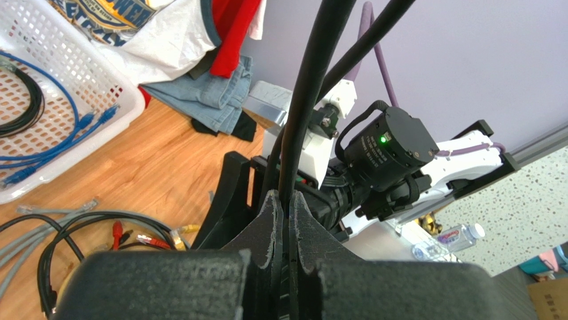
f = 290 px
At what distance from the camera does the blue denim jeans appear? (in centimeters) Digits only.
63.8
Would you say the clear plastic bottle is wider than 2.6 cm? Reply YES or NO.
YES
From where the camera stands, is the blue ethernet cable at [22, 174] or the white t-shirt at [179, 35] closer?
blue ethernet cable
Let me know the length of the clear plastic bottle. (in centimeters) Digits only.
19.0
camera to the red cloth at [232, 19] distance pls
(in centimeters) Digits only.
55.0
